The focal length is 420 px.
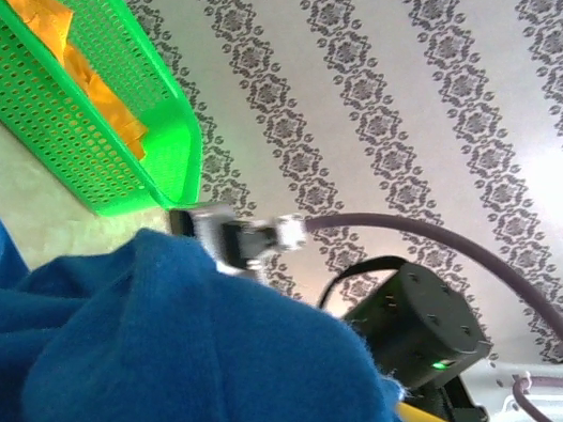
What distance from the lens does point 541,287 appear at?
26.96 inches

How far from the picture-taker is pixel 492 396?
0.304 meters

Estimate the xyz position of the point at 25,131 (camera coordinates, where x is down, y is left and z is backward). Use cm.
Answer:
(-7.3, 23.5, -38.7)

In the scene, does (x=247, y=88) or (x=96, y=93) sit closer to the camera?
(x=96, y=93)

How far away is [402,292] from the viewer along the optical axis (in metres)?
0.210

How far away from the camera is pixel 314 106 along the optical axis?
0.663m

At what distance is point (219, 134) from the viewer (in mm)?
689

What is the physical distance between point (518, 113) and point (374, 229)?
27.5 cm

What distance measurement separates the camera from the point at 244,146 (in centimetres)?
69.0

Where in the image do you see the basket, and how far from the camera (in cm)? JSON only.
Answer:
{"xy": [74, 133], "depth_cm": 38.1}

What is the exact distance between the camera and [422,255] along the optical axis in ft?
2.279

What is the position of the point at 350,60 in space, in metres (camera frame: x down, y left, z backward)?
(-0.226, -0.104, -0.642)

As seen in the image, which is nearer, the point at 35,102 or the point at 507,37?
the point at 35,102

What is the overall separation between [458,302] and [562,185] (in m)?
0.538

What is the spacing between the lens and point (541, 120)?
24.75 inches

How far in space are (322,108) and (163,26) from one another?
27.9 centimetres

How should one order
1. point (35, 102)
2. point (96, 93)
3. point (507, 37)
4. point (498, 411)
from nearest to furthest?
point (498, 411) < point (35, 102) < point (96, 93) < point (507, 37)

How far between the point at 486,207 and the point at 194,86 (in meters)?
0.503
